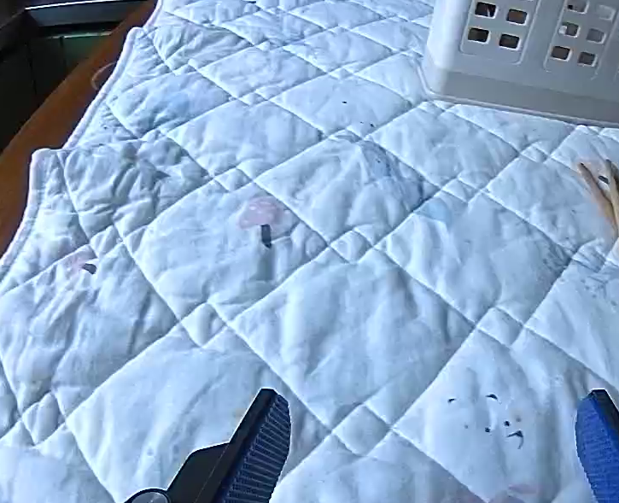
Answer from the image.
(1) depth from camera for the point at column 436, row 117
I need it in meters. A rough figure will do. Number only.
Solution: 0.33
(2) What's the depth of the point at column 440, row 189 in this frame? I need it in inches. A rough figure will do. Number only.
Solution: 11
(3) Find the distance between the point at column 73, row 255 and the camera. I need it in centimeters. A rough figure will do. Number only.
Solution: 23
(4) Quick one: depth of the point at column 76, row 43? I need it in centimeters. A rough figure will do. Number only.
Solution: 62
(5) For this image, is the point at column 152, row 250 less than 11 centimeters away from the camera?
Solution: No
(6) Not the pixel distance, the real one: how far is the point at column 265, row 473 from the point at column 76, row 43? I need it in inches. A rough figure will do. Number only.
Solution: 27
